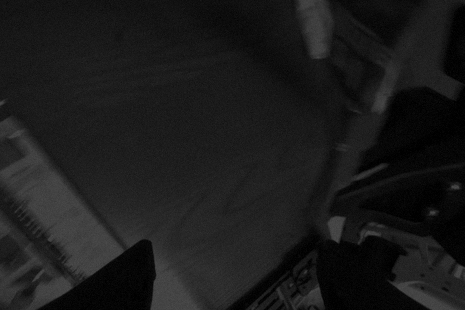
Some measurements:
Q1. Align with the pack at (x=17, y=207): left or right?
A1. Left

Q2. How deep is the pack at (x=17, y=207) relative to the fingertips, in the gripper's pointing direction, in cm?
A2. 18.7 cm

